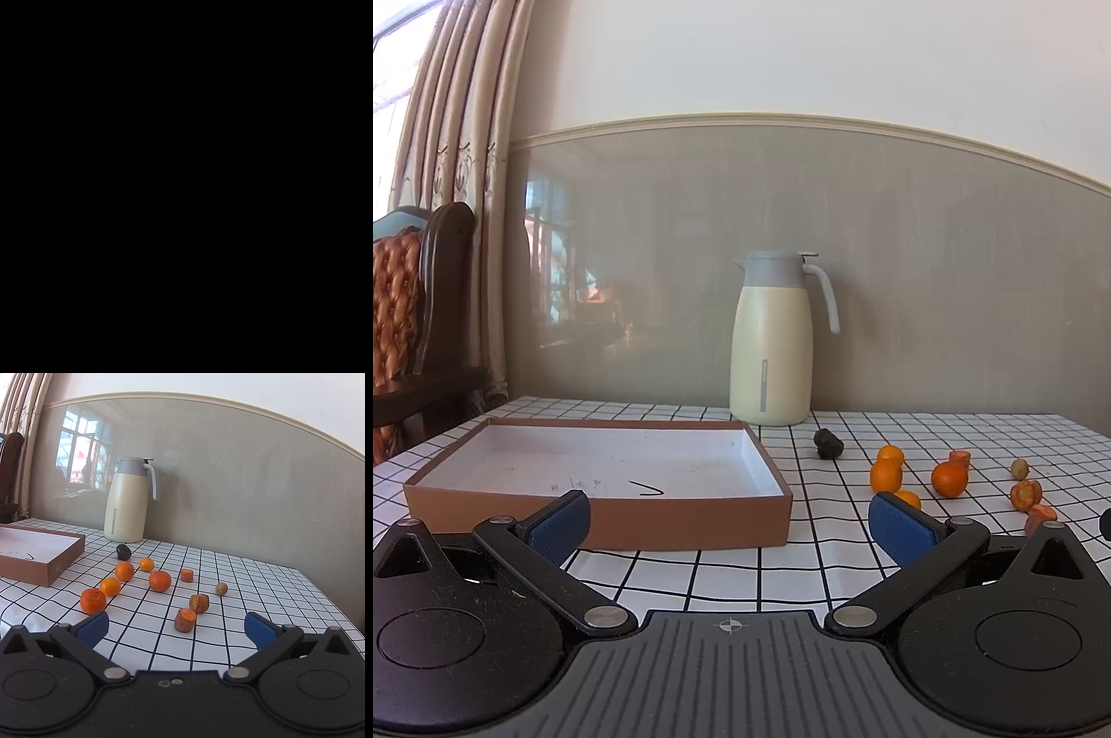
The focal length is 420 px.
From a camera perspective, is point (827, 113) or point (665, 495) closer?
point (665, 495)

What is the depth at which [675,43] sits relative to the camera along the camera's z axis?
2.389ft

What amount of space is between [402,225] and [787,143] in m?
0.823

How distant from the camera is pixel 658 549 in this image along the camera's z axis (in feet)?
1.018

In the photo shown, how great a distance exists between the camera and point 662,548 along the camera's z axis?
31.0 centimetres

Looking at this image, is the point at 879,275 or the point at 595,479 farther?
the point at 879,275

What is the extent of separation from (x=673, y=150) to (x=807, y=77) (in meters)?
0.324

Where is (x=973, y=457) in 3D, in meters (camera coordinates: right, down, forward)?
(0.330, 0.121, 0.530)

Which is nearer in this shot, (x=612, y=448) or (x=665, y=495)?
(x=665, y=495)

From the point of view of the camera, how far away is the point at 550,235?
0.783m

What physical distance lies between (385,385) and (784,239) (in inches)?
29.85

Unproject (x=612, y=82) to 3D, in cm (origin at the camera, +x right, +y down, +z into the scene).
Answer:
(-27.5, -63.2, 74.7)

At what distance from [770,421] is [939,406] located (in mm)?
378

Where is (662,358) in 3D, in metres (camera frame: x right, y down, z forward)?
(-0.152, -0.019, 0.805)

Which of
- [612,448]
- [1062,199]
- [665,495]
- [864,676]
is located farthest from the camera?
[1062,199]

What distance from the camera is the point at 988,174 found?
0.724 m

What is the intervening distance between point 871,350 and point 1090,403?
2.006 feet

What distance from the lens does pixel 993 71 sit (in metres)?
0.693

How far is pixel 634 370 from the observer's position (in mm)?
810

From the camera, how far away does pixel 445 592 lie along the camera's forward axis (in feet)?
0.176

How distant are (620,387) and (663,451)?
0.348 metres

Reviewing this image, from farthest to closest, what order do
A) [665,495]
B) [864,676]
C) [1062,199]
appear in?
[1062,199] → [665,495] → [864,676]

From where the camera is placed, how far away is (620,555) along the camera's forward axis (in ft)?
0.978
